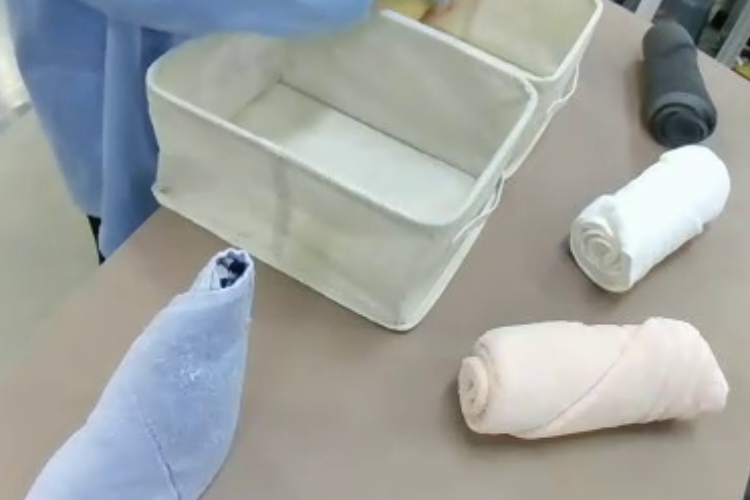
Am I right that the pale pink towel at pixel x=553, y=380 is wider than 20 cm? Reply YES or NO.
NO
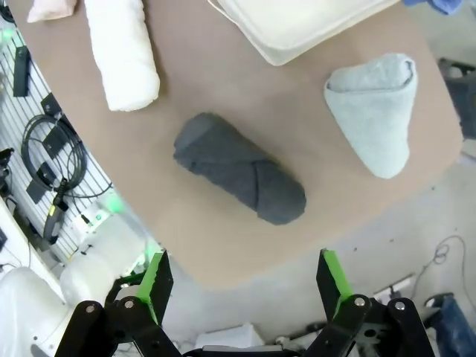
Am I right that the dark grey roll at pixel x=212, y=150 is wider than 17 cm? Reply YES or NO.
NO
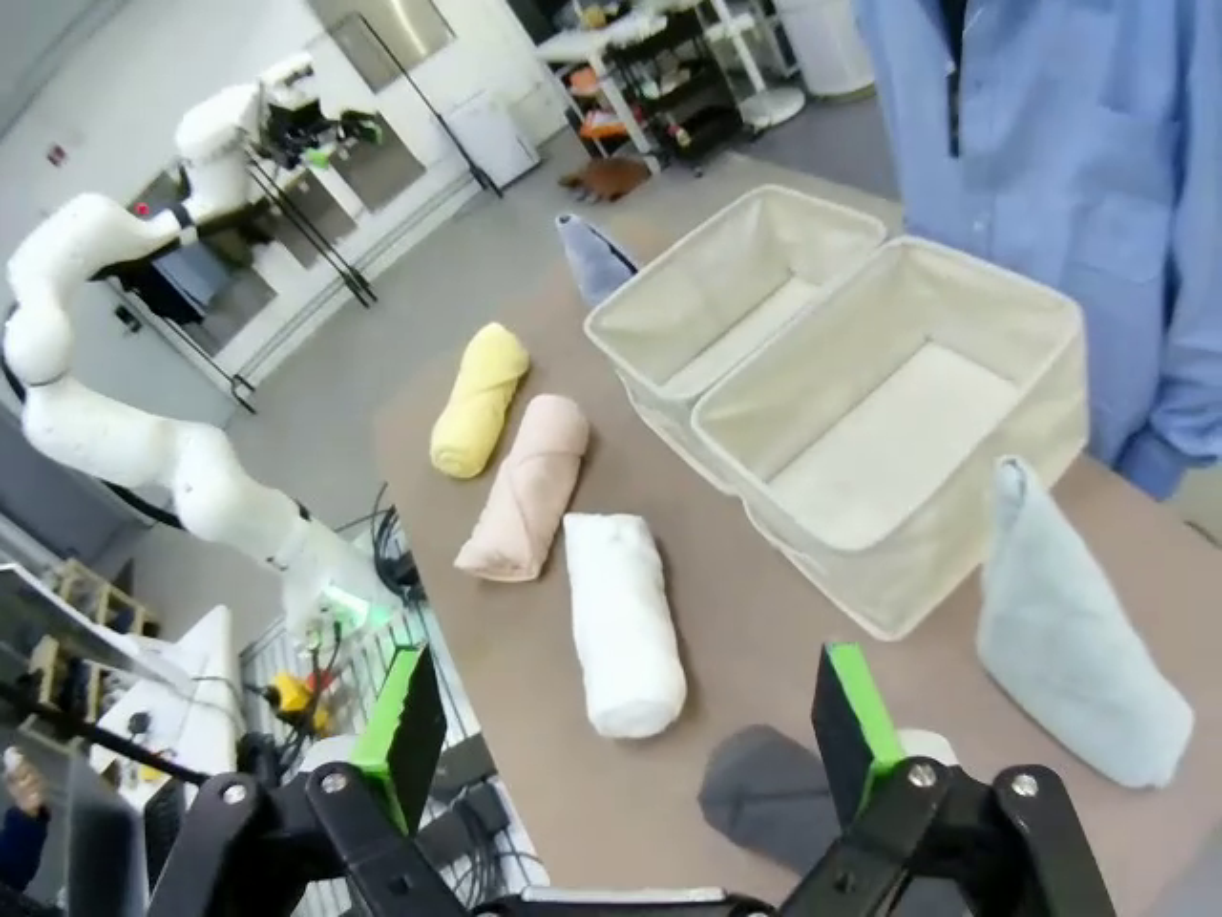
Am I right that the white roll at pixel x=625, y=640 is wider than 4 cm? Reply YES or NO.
YES
